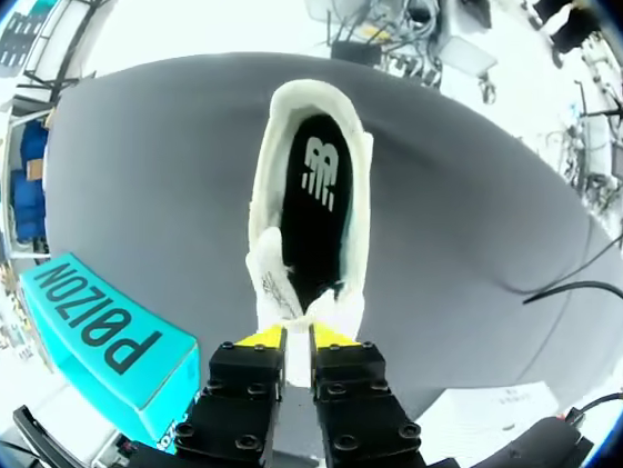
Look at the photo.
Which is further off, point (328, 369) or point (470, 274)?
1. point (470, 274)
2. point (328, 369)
1. point (470, 274)
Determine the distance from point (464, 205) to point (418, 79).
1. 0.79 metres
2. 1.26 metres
1. 0.79 metres
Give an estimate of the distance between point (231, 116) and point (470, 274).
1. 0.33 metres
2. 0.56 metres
1. 0.33 metres
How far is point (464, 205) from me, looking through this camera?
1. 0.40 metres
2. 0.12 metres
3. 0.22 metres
3. 0.22 metres
